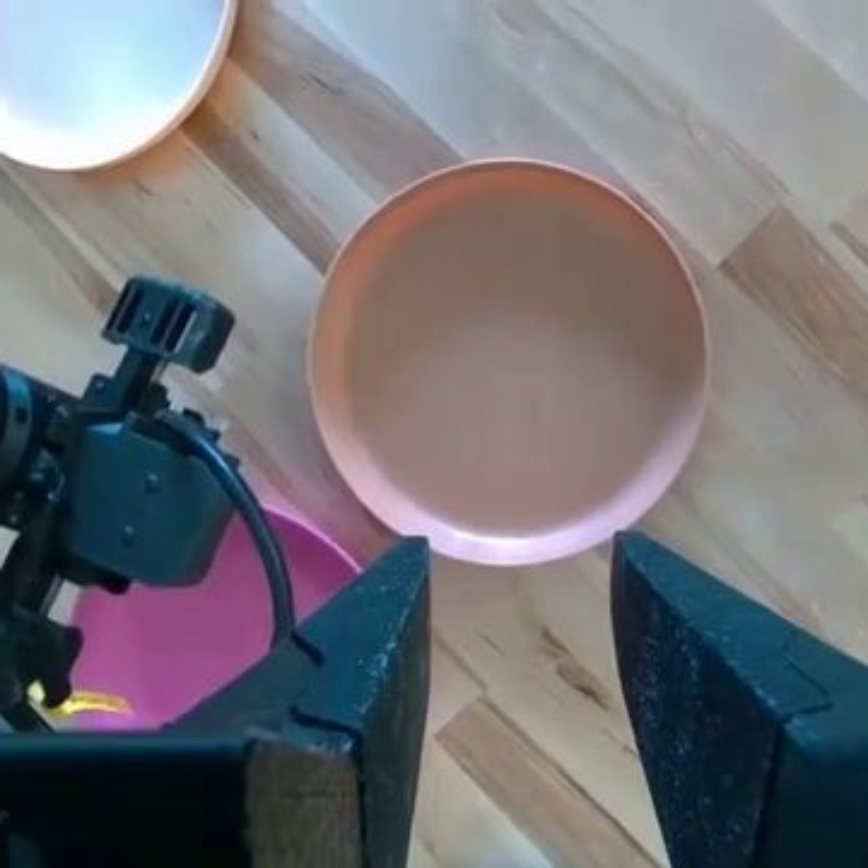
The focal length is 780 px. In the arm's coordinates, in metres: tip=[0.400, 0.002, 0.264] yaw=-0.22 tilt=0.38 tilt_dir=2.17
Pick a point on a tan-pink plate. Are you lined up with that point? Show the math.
Tan-pink plate: pixel (512, 329)
Spot straight below the gripper: (632, 420)
Offset right in the image ~ -0.058 m
Offset up in the image ~ 0.042 m
Image right, in the arm's axes = (cos(yaw), sin(yaw)) = (cos(-0.22), sin(-0.22)) = (0.976, -0.218)
Image up, in the arm's axes = (-sin(yaw), cos(yaw)) = (0.218, 0.976)
Move = offset right * image right + offset up * image up = -0.058 * (0.976, -0.218) + 0.042 * (0.218, 0.976) = (-0.047, 0.054) m
Target = tip + move = (0.400, 0.002) + (-0.047, 0.054) = (0.353, 0.056) m
Length of the move = sqrt((-0.047)**2 + 0.054**2) = 0.072 m
Lined up (within 0.02 m)? 0.072 >= 0.02, so no
